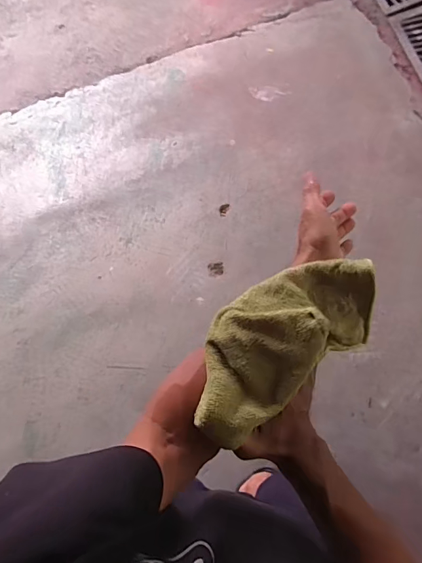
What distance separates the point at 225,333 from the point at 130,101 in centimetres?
204.2

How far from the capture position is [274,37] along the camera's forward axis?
223.1 cm

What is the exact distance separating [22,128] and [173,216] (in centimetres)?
99.8

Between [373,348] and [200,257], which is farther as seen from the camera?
[200,257]

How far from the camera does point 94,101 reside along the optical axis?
2.112 meters

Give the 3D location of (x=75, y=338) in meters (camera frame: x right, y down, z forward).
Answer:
(-0.540, 0.229, 1.583)

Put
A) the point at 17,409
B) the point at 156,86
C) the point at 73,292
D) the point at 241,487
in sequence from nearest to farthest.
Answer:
1. the point at 241,487
2. the point at 17,409
3. the point at 73,292
4. the point at 156,86

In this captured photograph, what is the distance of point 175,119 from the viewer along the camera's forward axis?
6.639 feet

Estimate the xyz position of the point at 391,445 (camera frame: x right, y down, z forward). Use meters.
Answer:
(0.640, 0.582, 1.404)

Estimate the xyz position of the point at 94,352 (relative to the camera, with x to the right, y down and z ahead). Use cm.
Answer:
(-46.1, 28.0, 156.0)

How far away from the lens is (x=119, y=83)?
84.92 inches

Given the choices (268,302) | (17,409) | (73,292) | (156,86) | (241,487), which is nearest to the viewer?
(268,302)

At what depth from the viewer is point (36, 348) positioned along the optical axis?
1.584 meters

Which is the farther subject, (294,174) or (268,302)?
(294,174)

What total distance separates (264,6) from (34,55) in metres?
1.381

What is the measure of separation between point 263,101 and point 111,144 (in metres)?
0.800

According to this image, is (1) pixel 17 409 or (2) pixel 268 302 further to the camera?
(1) pixel 17 409

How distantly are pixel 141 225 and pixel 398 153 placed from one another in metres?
1.219

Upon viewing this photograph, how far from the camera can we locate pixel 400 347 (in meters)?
1.507

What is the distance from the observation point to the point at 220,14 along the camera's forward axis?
238.8cm

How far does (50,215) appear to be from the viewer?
1.823m

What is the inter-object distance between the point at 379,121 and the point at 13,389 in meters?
1.997

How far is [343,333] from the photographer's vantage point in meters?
0.424
